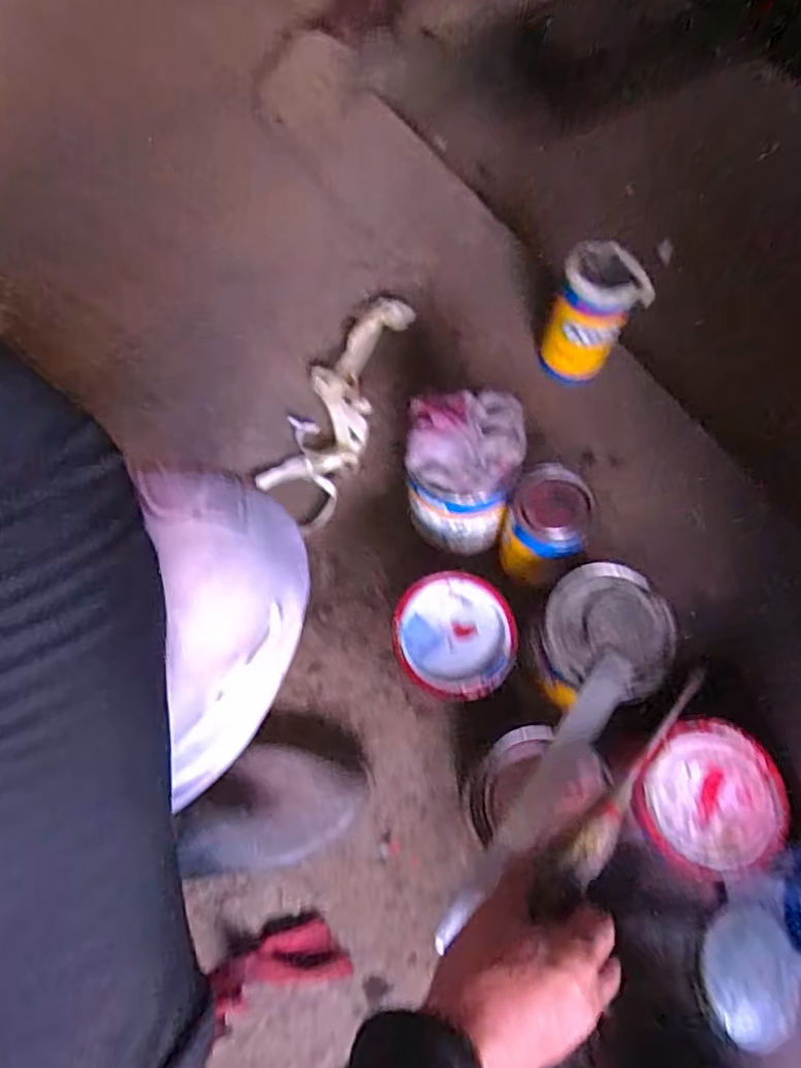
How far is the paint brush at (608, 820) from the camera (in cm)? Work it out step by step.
Edge pixels: (705, 673), (530, 910)
Real size across the line of sight: about 20.1 cm
Apparent size = sqrt((705 - 530)^2 + (910 - 673)^2) = 295 px
Focal length: about 660 px
Depth = focal length * real size / apparent size = 660 * 20.1 / 295 = 45.0 cm
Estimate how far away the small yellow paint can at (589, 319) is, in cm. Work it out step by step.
Edge pixels: (631, 253), (542, 368)
Real size across the line of sight: about 15.6 cm
Apparent size = sqrt((631 - 542)^2 + (368 - 253)^2) = 145 px
Depth = focal length * real size / apparent size = 660 * 15.6 / 145 = 71.0 cm
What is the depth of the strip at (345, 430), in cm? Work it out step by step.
Edge pixels: (416, 314), (301, 532)
Real size across the line of sight: about 27.8 cm
Apparent size = sqrt((416 - 301)^2 + (532 - 314)^2) = 246 px
Depth = focal length * real size / apparent size = 660 * 27.8 / 246 = 74.6 cm
